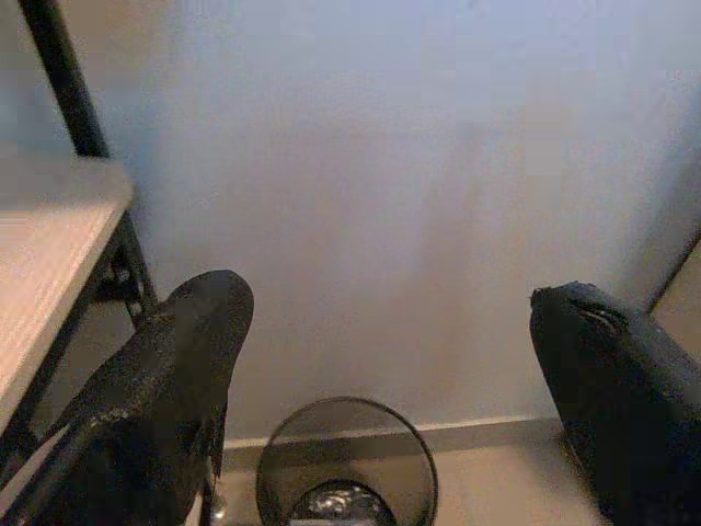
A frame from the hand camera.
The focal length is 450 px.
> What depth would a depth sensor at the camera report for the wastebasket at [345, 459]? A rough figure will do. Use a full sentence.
The distance between the lens and the wastebasket at [345, 459] is 0.85 m.
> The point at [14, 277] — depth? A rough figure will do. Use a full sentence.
The point at [14, 277] sits 0.27 m from the camera.
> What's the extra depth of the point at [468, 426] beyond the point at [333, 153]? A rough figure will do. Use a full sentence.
The range offset of the point at [468, 426] beyond the point at [333, 153] is 0.42 m.
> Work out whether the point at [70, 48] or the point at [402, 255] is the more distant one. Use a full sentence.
Between the point at [70, 48] and the point at [402, 255], the more distant from the lens is the point at [402, 255].
